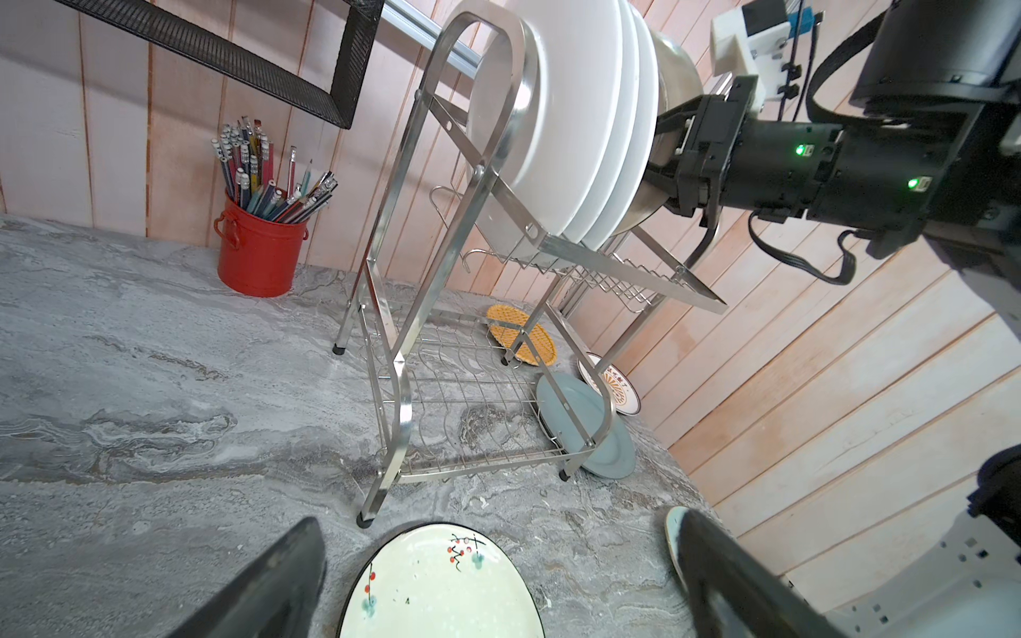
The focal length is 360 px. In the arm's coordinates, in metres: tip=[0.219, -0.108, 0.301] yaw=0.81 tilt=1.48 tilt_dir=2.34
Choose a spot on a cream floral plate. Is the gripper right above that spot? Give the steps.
Cream floral plate: pixel (436, 585)
Where the gripper would land: below the picture
Error right in the picture ≈ 0.084 m
Error up in the picture ≈ 0.120 m
Picture right, in the arm's axes = (cos(yaw), sin(yaw)) = (cos(0.81), sin(0.81)) = (0.689, 0.724)
Picture up, in the arm's axes = (-sin(yaw), cos(yaw)) = (-0.724, 0.689)
Move = error right × picture right + error up × picture up = 0.084 × (0.689, 0.724) + 0.120 × (-0.724, 0.689) = (-0.029, 0.143) m
Target = tip + move = (0.219, -0.108) + (-0.029, 0.143) = (0.190, 0.035) m
Distance to move = √((-0.029)² + 0.143²) = 0.146 m
Lined up (within 0.02 m)? 0.146 ≥ 0.02, so no
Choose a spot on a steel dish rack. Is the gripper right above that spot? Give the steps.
Steel dish rack: pixel (398, 354)
Where the gripper would land: below the picture
Error right in the picture ≈ -0.034 m
Error up in the picture ≈ 0.212 m
Picture right, in the arm's axes = (cos(yaw), sin(yaw)) = (cos(0.81), sin(0.81)) = (0.689, 0.724)
Picture up, in the arm's axes = (-sin(yaw), cos(yaw)) = (-0.724, 0.689)
Move = error right × picture right + error up × picture up = -0.034 × (0.689, 0.724) + 0.212 × (-0.724, 0.689) = (-0.177, 0.121) m
Target = tip + move = (0.219, -0.108) + (-0.177, 0.121) = (0.042, 0.013) m
Distance to move = √((-0.177)² + 0.121²) = 0.214 m
Lined up (within 0.02 m)? 0.214 ≥ 0.02, so no
